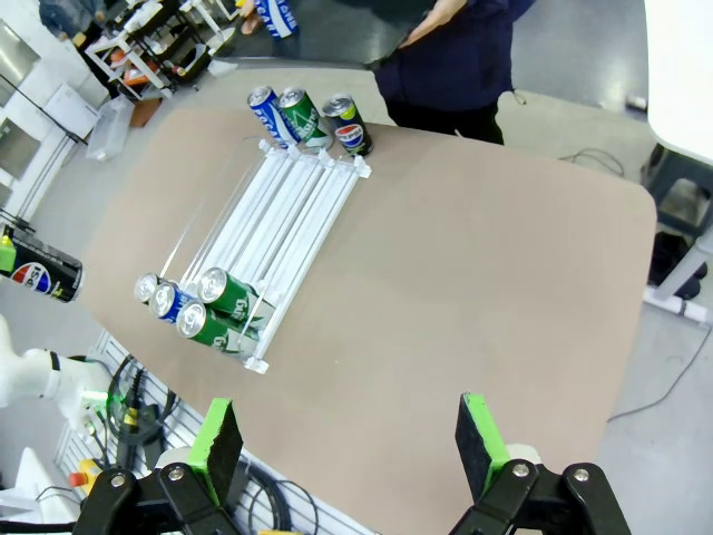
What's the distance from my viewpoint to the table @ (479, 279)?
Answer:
The table @ (479, 279) appears at a camera distance of 53.5 centimeters.
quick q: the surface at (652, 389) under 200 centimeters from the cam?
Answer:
yep
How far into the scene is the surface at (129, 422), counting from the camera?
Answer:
In camera coordinates, the surface at (129, 422) has a depth of 79.5 centimeters.
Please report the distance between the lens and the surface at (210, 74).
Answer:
Relative to the camera, the surface at (210, 74) sits at a depth of 272.4 centimeters.
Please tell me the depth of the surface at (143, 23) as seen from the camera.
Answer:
The camera is separated from the surface at (143, 23) by 220.1 centimeters.
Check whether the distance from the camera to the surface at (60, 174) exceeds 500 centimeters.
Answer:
nope
